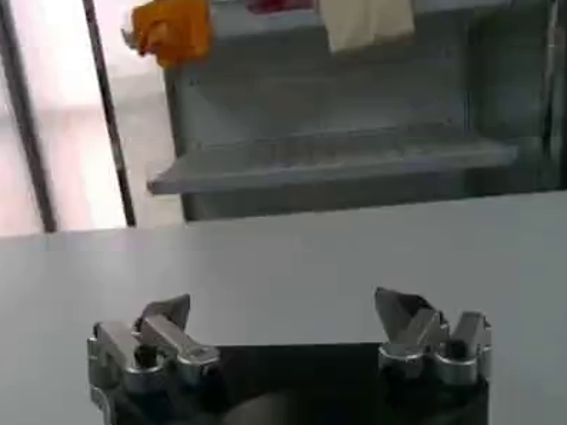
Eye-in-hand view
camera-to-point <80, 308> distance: 43.4 cm
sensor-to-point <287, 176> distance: 116.4 cm
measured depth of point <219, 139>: 152.5 cm
